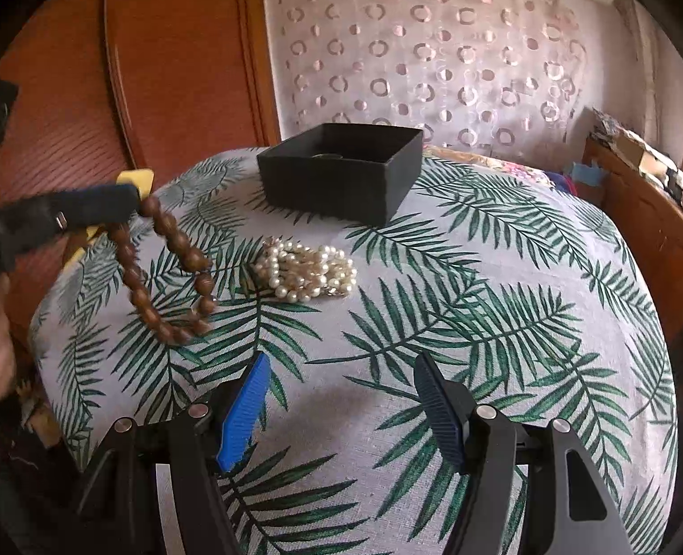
1. Which is closer to where the photo was taken from, the surface at x=298, y=203 or the bed @ x=500, y=300?
A) the surface at x=298, y=203
B) the bed @ x=500, y=300
B)
2. Depth of the surface at x=159, y=261 minus depth of the surface at x=234, y=306?
A) 5.0 centimetres
B) 2.6 centimetres
A)
3. Is the surface at x=403, y=486 in excess of 22 centimetres from the lens?
A) No
B) Yes
A)
